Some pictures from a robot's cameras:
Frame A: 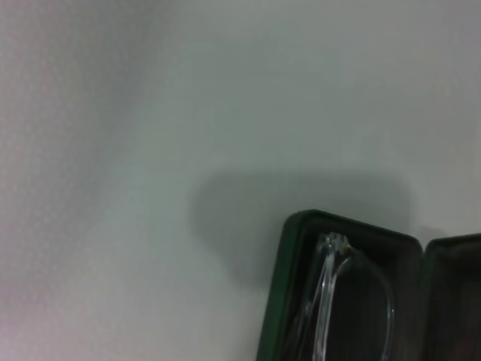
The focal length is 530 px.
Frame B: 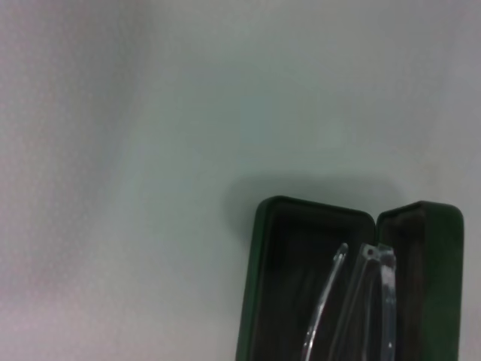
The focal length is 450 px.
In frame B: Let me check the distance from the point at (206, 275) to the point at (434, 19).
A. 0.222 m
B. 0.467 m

A

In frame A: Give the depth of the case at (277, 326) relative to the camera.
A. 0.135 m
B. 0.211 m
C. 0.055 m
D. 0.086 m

B

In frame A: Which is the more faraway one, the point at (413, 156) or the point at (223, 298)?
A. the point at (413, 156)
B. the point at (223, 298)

A

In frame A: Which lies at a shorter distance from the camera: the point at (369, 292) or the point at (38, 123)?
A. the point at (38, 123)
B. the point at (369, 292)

A

